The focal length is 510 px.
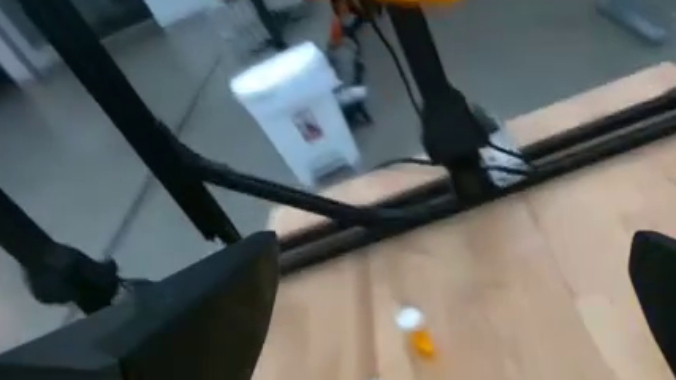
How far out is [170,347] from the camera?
7.1 centimetres

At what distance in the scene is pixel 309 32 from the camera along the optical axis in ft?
9.098

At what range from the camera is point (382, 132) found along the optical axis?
2.825 m

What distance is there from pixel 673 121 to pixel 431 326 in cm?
44.7

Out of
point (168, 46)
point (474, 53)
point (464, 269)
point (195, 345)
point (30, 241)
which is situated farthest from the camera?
point (168, 46)

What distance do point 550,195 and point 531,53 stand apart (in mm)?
2400

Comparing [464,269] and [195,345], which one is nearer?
[195,345]

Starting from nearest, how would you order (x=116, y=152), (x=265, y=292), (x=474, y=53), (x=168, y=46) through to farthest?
1. (x=265, y=292)
2. (x=474, y=53)
3. (x=116, y=152)
4. (x=168, y=46)

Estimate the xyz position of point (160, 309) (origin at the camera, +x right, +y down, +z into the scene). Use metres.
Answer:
(-0.024, 0.016, 0.074)

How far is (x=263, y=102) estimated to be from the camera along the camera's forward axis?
2.365m

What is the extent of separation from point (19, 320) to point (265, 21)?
1949 mm

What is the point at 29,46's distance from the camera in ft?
18.197

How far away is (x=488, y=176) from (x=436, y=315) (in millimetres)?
222

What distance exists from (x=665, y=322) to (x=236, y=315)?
77 mm

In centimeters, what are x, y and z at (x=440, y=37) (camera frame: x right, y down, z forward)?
(72.8, -107.7, 349.2)

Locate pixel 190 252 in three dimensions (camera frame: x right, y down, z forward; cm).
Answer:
(-70.7, 30.2, 262.9)

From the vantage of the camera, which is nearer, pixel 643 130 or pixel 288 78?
pixel 643 130

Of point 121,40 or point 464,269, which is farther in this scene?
point 121,40

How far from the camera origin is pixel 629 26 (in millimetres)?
2529

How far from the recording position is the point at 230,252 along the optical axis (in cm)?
9.6

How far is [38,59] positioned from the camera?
18.446 feet

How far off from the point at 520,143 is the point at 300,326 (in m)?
0.429

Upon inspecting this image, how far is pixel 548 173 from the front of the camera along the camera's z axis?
70.0 cm
